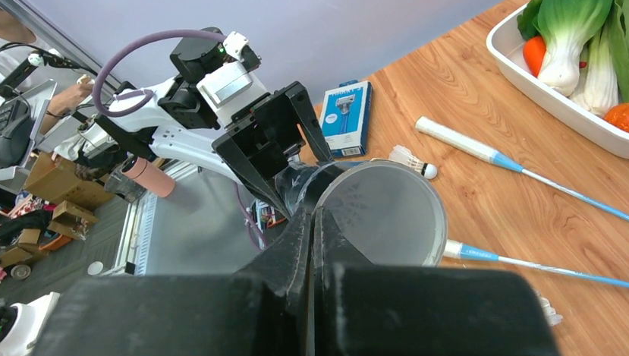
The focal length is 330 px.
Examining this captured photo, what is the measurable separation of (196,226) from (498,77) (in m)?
0.749

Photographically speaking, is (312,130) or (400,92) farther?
(400,92)

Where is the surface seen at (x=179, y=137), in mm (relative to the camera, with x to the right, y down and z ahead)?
(-256, -76, 614)

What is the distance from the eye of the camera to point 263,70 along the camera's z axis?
31.96 inches

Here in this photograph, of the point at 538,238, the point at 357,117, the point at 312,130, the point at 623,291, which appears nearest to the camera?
the point at 312,130

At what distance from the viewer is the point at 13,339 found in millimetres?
730

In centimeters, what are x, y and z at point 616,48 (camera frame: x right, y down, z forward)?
(46.4, -20.0, 49.9)

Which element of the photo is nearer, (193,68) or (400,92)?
(193,68)

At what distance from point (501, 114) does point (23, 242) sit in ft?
11.720

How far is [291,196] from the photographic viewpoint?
277 millimetres

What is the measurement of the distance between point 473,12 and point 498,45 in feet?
0.830

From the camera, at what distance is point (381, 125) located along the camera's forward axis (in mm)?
709

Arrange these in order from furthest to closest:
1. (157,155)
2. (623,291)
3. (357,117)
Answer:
(357,117) > (157,155) > (623,291)

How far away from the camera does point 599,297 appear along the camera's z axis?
39.4 cm

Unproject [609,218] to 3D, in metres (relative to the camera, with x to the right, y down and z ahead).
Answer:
(0.392, 0.054, 0.430)

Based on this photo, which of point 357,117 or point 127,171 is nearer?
point 357,117

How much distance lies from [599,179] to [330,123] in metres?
0.482

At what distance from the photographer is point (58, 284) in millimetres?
2485

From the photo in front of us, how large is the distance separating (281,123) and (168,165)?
2.582ft

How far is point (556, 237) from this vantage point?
0.446 meters

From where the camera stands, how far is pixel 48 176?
2.541m

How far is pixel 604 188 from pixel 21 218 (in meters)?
3.879

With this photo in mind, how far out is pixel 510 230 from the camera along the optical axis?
1.573 ft
